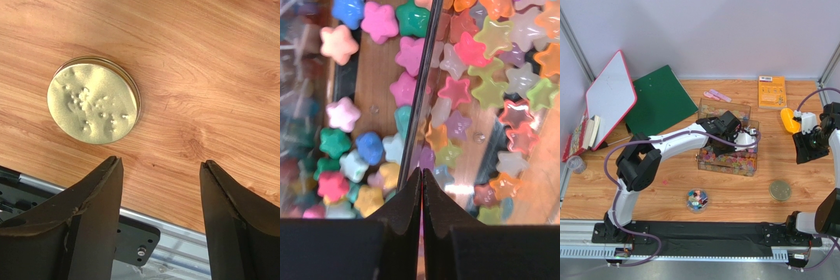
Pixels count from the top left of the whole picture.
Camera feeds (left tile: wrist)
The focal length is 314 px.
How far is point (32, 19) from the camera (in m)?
0.256
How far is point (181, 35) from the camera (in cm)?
25.4
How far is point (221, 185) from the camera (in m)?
0.106
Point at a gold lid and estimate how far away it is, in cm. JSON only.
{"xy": [92, 102], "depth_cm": 27.9}
